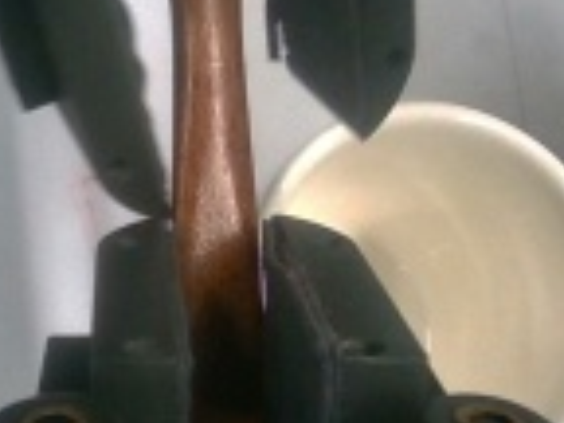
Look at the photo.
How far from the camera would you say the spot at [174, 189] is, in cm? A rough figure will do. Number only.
10

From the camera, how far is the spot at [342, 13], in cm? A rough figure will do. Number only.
11

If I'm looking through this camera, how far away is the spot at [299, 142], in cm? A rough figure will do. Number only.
22

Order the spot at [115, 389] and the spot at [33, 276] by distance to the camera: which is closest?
spot at [115, 389]

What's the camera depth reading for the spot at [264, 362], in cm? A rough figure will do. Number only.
9

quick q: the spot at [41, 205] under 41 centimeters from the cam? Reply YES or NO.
YES.

